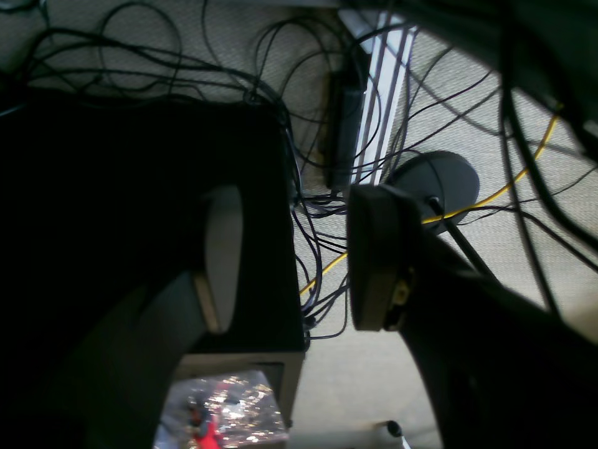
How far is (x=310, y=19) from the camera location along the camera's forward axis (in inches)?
14.37

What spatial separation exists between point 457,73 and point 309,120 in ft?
0.647

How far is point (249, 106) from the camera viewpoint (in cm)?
41.8

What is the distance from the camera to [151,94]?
0.406m

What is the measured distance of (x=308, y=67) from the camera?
391 mm

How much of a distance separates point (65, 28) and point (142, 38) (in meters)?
0.080

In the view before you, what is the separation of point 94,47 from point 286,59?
212 millimetres

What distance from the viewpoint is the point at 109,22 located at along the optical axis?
0.360 meters

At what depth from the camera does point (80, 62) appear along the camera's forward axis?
0.383m

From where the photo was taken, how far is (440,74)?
42.7 cm

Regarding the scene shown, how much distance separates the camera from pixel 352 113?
425mm

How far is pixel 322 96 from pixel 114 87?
0.244 metres

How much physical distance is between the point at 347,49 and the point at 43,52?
13.29 inches

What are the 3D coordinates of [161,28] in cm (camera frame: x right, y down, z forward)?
(-14.7, -21.0, 36.6)

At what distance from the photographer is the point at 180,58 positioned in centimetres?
38.4

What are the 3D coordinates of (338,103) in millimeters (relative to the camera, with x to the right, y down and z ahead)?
(49, -148, 416)

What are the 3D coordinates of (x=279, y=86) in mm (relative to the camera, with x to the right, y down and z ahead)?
(-23, -164, 404)

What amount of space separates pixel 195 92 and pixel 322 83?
151mm
